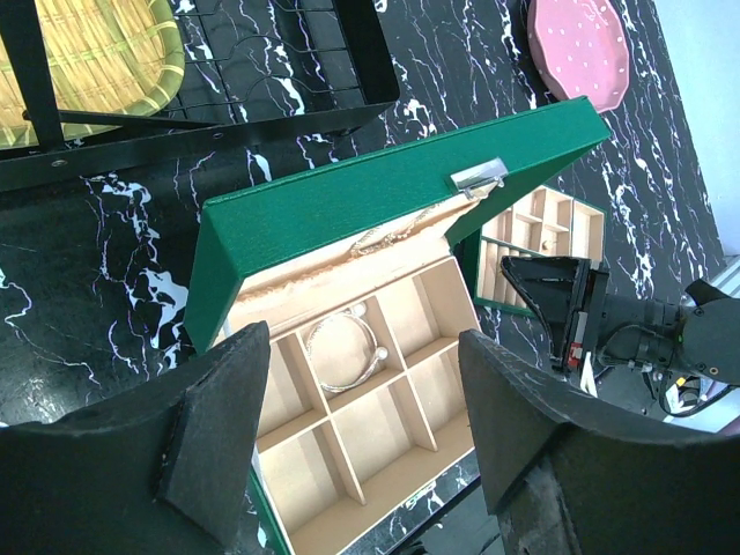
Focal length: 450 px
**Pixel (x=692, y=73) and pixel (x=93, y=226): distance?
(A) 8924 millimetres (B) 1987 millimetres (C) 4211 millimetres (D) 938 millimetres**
(D) 938 millimetres

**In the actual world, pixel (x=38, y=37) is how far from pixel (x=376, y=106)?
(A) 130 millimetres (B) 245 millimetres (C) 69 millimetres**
(B) 245 millimetres

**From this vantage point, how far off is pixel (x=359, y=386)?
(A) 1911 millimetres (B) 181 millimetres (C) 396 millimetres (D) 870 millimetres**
(C) 396 millimetres

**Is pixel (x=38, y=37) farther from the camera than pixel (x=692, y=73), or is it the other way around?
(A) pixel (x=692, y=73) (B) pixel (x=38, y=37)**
(A) pixel (x=692, y=73)

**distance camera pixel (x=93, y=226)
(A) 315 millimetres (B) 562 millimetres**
(A) 315 millimetres

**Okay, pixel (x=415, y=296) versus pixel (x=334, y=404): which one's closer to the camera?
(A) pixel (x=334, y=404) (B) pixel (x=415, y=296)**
(A) pixel (x=334, y=404)

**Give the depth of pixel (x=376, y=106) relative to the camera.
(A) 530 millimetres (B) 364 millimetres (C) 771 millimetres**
(B) 364 millimetres

